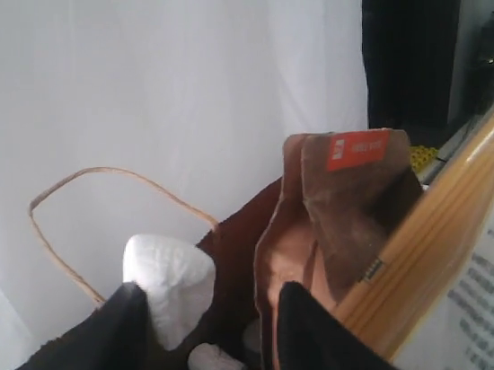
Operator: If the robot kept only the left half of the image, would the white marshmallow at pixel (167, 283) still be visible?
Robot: yes
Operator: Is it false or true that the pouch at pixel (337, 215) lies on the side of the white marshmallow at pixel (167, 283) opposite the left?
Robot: true
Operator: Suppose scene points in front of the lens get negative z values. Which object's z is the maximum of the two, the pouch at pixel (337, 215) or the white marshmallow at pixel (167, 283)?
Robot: the white marshmallow
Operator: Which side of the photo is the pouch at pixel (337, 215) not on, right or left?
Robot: left
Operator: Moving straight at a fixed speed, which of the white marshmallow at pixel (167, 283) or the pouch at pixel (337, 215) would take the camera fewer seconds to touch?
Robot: the white marshmallow
